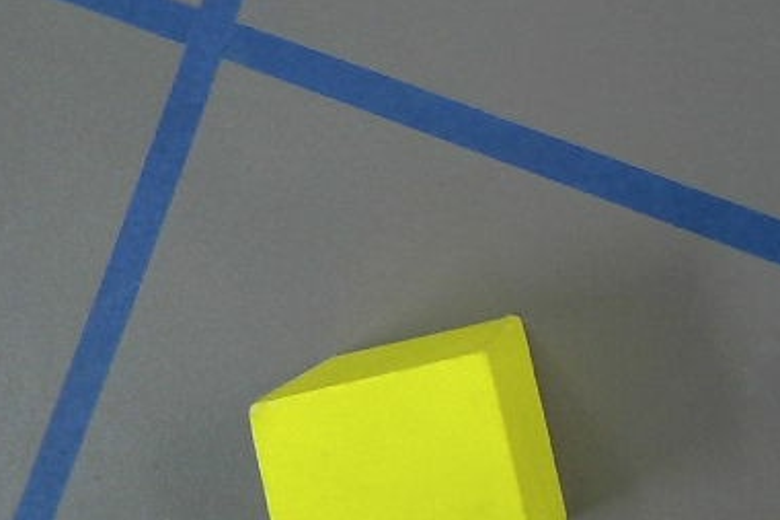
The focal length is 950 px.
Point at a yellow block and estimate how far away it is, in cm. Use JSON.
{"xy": [407, 471], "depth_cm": 18.2}
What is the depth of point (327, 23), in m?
0.24
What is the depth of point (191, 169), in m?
0.24
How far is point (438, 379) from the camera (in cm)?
18.2
